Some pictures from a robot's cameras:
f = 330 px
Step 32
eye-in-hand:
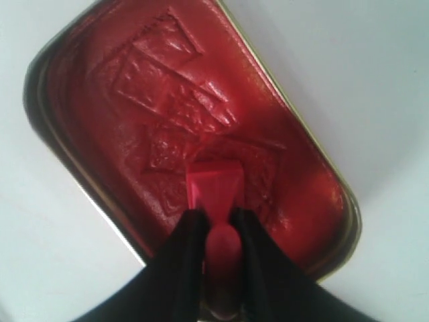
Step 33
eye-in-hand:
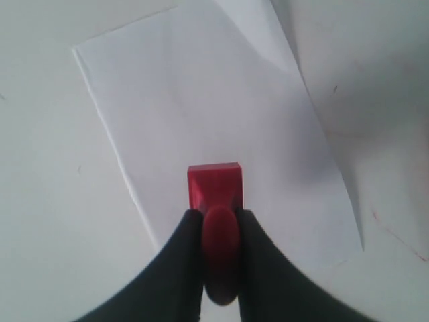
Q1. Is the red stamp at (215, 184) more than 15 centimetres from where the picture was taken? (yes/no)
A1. no

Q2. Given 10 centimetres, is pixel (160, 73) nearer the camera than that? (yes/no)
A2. no

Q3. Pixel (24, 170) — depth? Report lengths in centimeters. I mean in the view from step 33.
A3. That's 16.9 centimetres.

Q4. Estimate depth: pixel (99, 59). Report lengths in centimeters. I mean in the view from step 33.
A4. The depth is 16.2 centimetres.

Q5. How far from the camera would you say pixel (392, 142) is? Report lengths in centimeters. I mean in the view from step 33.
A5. About 16.6 centimetres from the camera.

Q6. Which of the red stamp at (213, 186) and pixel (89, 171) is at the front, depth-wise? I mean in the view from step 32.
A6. The red stamp at (213, 186), by the look of it.

